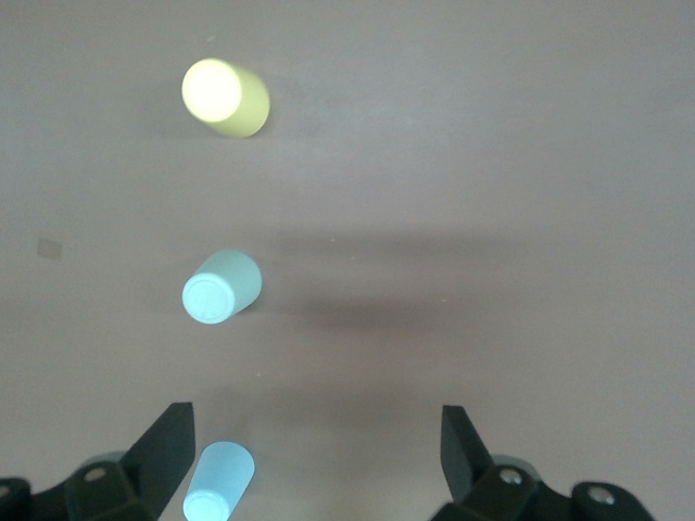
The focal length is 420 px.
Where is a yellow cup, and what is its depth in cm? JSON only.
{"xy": [223, 92], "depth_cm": 39.2}
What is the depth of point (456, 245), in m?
0.504
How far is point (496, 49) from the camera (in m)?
0.456
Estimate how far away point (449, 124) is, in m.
0.474
